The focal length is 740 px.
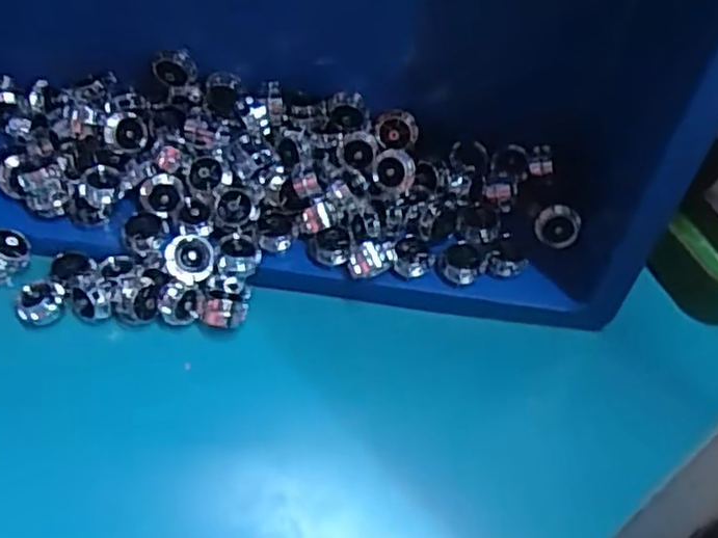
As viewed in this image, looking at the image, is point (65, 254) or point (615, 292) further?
point (65, 254)

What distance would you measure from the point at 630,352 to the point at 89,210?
321 millimetres

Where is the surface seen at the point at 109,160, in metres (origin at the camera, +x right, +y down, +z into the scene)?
(-0.151, -0.066, 0.450)

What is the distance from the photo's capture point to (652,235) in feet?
1.165

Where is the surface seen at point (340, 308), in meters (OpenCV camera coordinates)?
(-0.011, 0.024, 0.436)

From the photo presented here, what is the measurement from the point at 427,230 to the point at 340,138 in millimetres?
82

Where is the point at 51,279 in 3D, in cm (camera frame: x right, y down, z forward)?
(-17.7, 0.6, 42.8)

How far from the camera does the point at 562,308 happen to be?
1.338ft

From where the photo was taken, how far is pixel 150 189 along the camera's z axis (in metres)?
0.436

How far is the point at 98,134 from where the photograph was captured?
1.504 ft

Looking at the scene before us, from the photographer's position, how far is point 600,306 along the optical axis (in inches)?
15.76

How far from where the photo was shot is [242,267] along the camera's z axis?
1.333 ft

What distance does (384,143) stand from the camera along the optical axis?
1.476 feet

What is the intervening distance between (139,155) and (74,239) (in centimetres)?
6.3

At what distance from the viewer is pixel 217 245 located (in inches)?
16.39

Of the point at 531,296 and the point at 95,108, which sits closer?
the point at 531,296

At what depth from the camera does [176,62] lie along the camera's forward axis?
0.450 metres

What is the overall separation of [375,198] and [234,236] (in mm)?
82

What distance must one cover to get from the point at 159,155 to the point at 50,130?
0.280 feet

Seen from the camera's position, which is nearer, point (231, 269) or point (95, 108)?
point (231, 269)

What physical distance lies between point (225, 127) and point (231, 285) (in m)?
0.102
